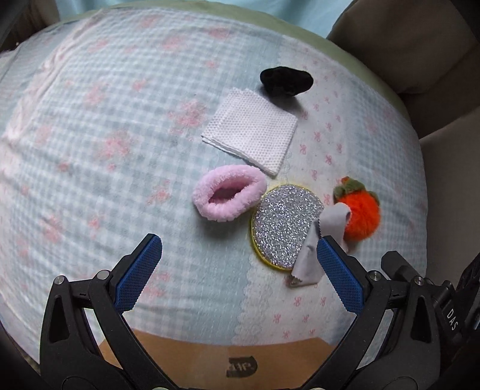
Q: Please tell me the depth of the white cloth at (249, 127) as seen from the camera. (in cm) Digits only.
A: 24
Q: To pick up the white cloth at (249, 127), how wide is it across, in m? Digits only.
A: 0.11
